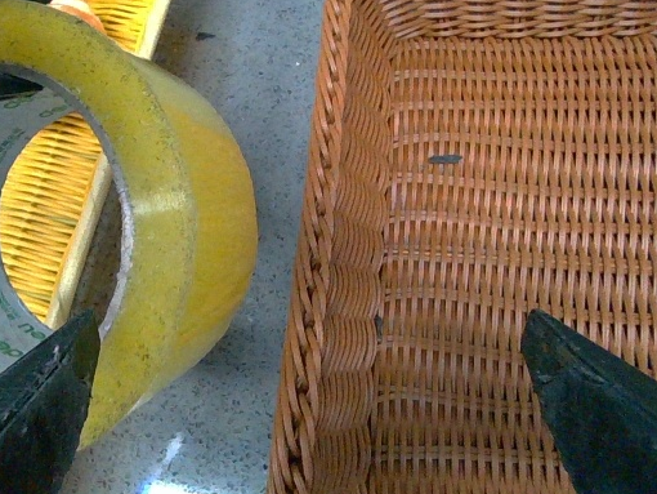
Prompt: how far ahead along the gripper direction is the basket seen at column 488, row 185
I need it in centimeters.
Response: 15.2

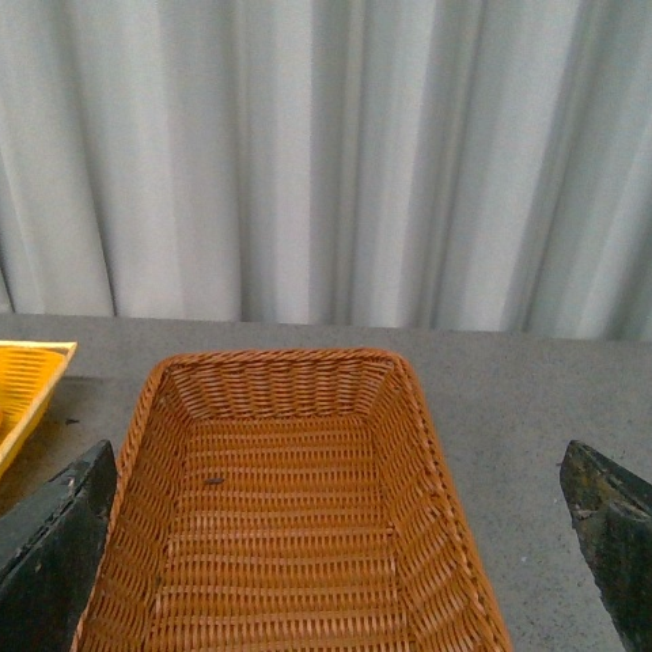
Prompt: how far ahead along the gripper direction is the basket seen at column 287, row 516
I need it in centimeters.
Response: 21.4

